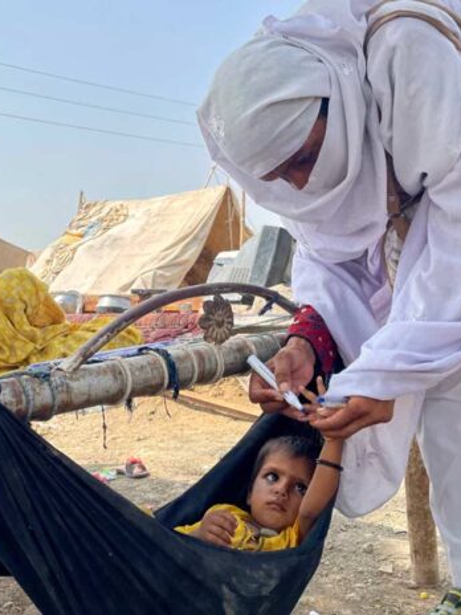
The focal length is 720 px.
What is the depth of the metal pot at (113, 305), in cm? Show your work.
Edges: (96, 304), (132, 304)
Actual span ≈ 29.8 cm
Span in the image = 132 − 96 = 36 px
Depth = focal length × actual span / span in the image = 720 × 29.8 / 36 = 596.0 cm
